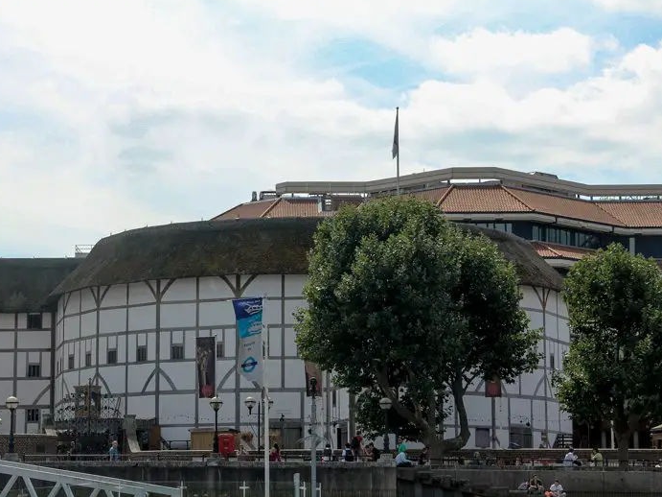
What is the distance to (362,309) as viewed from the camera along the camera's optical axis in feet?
217

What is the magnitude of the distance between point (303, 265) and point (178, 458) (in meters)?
17.6

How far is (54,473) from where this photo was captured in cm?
4516

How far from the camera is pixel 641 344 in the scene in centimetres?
6888

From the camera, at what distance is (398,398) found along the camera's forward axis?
68.1m

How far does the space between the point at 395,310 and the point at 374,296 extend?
1066 millimetres

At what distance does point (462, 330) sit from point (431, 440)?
4.89m

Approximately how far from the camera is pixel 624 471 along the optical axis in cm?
6513

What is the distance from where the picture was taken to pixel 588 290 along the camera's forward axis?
71.5 metres

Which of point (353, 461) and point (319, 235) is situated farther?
point (319, 235)

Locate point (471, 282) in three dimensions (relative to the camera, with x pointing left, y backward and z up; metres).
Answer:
(-6.30, -69.53, -1.52)

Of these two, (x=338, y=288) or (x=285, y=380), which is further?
(x=285, y=380)

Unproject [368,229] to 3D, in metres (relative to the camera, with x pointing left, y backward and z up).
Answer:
(-1.69, -70.45, 0.85)

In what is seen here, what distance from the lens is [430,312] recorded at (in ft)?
214

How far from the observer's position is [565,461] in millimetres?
65930

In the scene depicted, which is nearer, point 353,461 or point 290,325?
point 353,461

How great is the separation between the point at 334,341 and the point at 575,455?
1302cm

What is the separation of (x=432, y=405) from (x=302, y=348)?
6542mm

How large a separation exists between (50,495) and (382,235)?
27.7 metres

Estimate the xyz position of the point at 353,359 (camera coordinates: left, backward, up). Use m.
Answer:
(-0.98, -66.13, -4.71)

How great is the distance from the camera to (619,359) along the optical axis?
70066 millimetres
